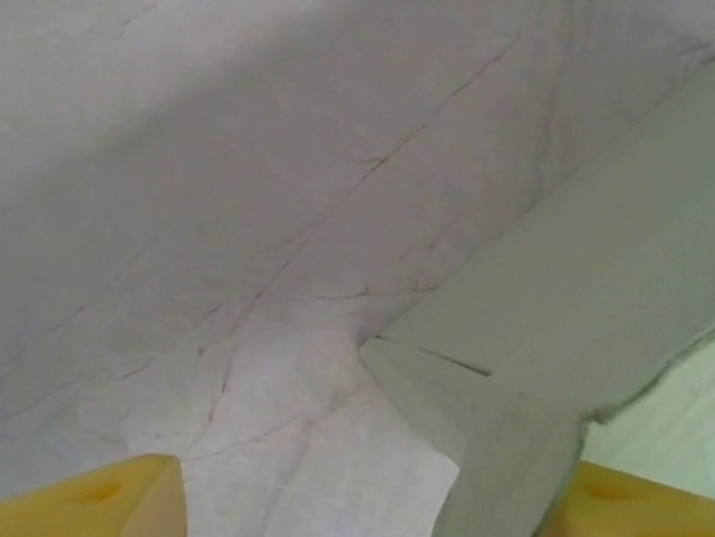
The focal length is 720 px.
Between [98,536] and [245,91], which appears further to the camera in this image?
[245,91]

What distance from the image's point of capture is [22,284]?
20.0 centimetres

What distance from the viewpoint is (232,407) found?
20.5 cm

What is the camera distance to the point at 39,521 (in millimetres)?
73

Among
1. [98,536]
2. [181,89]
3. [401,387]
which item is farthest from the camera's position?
[181,89]

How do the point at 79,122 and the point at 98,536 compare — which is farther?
the point at 79,122

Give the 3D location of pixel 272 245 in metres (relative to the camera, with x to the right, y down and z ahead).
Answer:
(-0.025, -0.007, 0.209)

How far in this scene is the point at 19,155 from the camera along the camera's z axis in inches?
7.95

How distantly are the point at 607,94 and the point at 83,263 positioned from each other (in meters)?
0.167

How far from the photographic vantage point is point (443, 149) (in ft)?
0.715

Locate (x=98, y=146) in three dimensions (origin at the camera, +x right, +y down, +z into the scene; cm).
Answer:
(-7.5, -3.5, 20.5)

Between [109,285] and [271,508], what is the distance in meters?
0.077

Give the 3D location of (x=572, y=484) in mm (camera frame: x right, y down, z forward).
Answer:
(24, 24, 82)

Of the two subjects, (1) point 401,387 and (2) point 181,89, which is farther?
(2) point 181,89

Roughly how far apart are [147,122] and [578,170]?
0.130 meters

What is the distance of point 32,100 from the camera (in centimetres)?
20.3

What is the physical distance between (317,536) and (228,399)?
45 millimetres

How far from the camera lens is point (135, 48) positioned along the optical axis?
0.683 feet

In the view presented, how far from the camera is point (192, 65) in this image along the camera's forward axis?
21.0cm

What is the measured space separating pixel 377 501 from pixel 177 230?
95 mm

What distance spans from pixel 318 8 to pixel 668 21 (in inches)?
4.48

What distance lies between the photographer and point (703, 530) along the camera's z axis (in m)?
0.073

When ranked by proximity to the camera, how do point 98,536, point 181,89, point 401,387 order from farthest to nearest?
point 181,89 → point 401,387 → point 98,536
